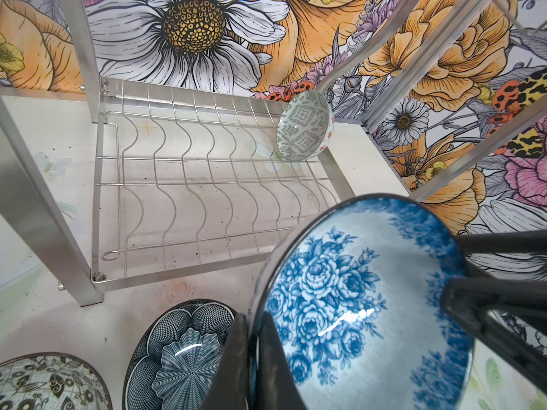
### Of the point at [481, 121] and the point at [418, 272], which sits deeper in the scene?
The point at [481, 121]

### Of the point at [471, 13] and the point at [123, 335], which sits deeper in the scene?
The point at [471, 13]

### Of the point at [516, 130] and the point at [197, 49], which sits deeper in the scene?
The point at [197, 49]

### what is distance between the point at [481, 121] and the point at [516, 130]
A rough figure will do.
Around 404 millimetres

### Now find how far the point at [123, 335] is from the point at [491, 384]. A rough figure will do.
Around 541 millimetres

